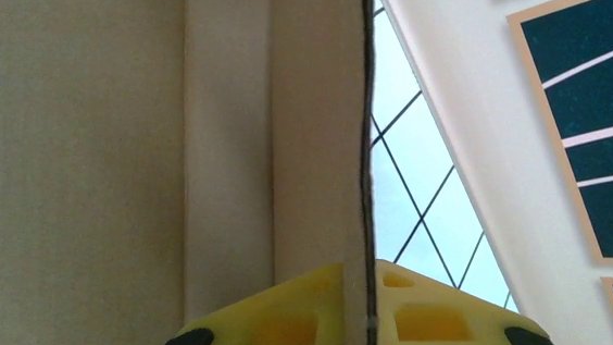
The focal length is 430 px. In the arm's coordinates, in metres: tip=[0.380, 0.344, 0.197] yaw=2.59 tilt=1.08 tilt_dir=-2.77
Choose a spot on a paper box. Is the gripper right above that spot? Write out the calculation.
Paper box: at (130, 110)
Spot straight below the gripper: (103, 278)
Gap right in the picture ≈ -0.002 m
Gap up in the picture ≈ 0.075 m
Picture right, in the arm's axes = (cos(yaw), sin(yaw)) = (cos(2.59), sin(2.59)) = (-0.852, 0.524)
Picture up, in the arm's axes = (-sin(yaw), cos(yaw)) = (-0.524, -0.852)
Move = gap right * picture right + gap up * picture up = -0.002 * (-0.852, 0.524) + 0.075 * (-0.524, -0.852) = (-0.038, -0.065) m
New position = tip + move = (0.380, 0.344) + (-0.038, -0.065) = (0.342, 0.279) m
Length of the move = sqrt((-0.038)^2 + (-0.065)^2) = 0.075 m
Lined up (within 0.02 m)? 0.075 >= 0.02, so no
